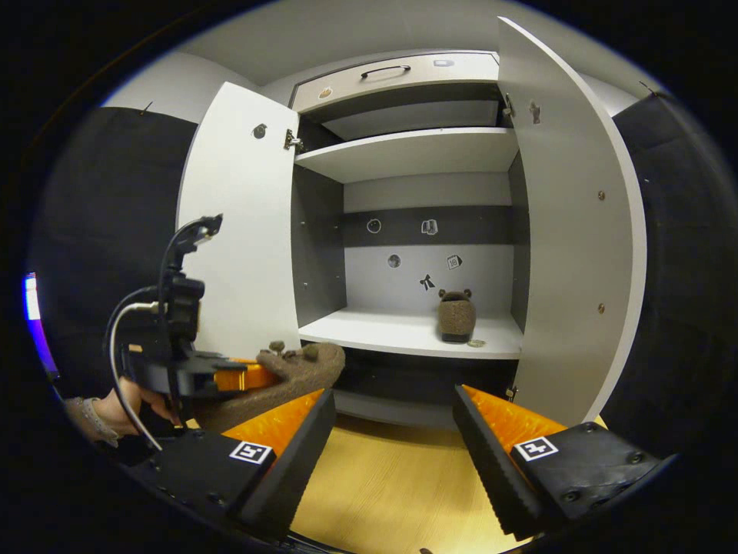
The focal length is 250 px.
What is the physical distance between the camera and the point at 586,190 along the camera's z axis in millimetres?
136

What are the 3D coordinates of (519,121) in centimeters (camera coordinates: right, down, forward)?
(24.1, -30.3, 27.1)

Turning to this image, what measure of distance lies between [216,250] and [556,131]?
508mm

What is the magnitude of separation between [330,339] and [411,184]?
525 millimetres

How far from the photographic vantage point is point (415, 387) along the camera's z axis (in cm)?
55.7

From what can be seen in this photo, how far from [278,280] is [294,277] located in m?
0.06

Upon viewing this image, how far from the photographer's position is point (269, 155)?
0.43 m

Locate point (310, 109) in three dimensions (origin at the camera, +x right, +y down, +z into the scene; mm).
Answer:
(-160, -477, 467)

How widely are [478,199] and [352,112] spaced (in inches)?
17.31

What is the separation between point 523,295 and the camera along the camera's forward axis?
45.8 centimetres

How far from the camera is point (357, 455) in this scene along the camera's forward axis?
427mm

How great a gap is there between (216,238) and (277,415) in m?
0.35

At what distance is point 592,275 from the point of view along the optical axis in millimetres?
145

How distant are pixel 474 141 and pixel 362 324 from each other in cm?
54.1

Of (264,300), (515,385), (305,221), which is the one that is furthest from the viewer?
(305,221)

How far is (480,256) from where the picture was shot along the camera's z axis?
2.018ft

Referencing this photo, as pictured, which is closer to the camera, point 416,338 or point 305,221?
point 416,338

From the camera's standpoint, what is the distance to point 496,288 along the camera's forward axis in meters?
0.61

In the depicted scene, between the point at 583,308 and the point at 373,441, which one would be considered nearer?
the point at 583,308

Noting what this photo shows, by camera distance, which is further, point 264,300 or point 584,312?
point 264,300

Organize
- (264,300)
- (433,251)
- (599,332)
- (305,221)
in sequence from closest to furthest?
1. (599,332)
2. (264,300)
3. (305,221)
4. (433,251)

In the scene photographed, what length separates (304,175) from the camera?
0.56m

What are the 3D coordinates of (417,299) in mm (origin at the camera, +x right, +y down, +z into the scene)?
(140, 75, 703)
